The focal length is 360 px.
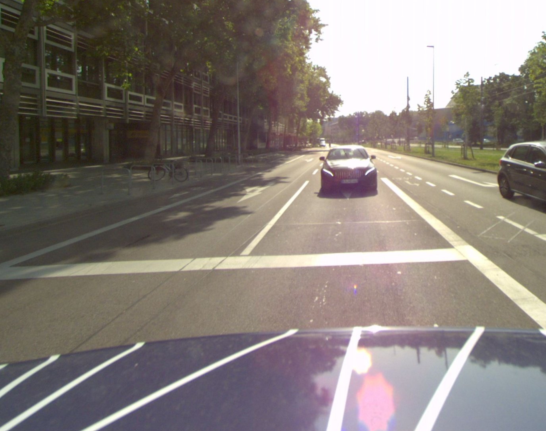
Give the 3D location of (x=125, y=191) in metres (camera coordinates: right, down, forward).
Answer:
(-5.17, -1.04, 15.12)

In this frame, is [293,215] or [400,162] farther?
[400,162]

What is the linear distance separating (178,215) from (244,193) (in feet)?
12.2

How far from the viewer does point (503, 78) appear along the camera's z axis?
2551 inches

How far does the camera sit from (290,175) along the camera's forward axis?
62.6ft

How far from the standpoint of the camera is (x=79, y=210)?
1107cm

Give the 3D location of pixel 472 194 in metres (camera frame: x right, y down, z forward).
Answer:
(5.78, -0.49, 9.63)

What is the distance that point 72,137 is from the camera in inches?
1322

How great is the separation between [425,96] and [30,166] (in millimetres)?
29318

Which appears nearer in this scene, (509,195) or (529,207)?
(529,207)

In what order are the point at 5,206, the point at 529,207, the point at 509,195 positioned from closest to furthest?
the point at 529,207
the point at 509,195
the point at 5,206

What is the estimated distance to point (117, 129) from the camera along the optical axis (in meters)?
35.5

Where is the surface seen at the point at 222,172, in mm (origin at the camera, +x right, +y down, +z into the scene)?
(-2664, -2520, 22044)

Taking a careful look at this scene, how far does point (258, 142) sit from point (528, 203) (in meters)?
58.8

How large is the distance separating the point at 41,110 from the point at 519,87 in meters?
65.7

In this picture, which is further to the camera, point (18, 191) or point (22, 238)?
point (18, 191)

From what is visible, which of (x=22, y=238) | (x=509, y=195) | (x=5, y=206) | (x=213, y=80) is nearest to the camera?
(x=509, y=195)

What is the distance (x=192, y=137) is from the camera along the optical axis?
43.4 m

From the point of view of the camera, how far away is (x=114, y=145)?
35849 millimetres

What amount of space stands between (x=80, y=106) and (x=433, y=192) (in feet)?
71.4

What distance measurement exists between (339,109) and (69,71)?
52.1 metres

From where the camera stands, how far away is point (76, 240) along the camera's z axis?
26.7 ft

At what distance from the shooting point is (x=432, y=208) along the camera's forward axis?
8295 mm
